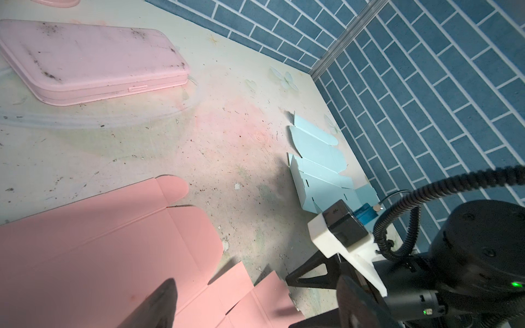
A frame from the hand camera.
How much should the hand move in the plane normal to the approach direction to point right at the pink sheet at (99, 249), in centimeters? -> In gripper coordinates, pointing the fingers straight at the pink sheet at (99, 249) calls for a shift of 15.2 centimeters to the left and 5.2 centimeters down.
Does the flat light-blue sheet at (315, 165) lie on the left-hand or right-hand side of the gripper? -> I'm going with right.
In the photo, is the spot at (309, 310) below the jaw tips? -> Yes.
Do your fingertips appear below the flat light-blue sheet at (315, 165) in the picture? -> Yes.
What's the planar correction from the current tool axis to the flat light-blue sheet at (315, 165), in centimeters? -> The alignment correction needed for the flat light-blue sheet at (315, 165) in the tool frame is 16.1 centimeters to the right and 9.7 centimeters down.
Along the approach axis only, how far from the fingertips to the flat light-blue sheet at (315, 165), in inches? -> The flat light-blue sheet at (315, 165) is 14.9 inches ahead.
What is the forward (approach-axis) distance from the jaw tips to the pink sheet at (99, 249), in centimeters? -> 7.4 centimeters from the fingertips.
